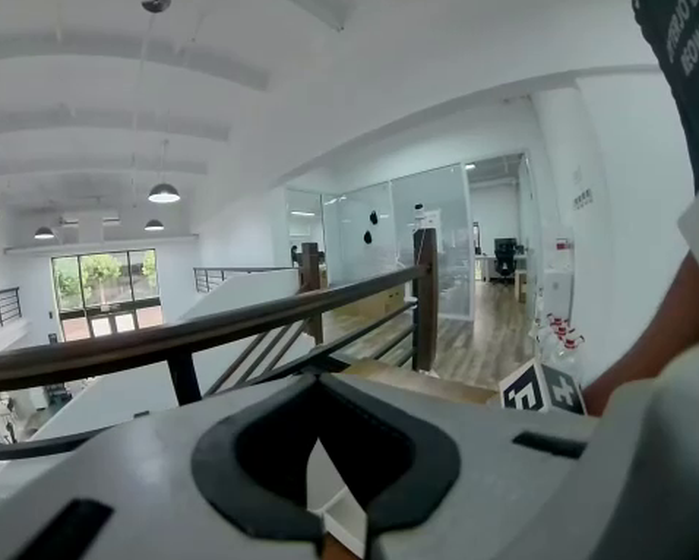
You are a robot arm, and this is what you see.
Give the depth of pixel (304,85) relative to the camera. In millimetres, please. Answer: 2127 millimetres, roughly.
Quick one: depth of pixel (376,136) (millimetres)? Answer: Roughly 1889 millimetres.
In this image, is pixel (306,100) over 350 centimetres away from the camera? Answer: No
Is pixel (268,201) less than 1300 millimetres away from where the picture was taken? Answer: No
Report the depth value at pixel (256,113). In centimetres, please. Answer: 283.9 centimetres.
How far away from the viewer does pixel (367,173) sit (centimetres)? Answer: It's 410.2 centimetres away.
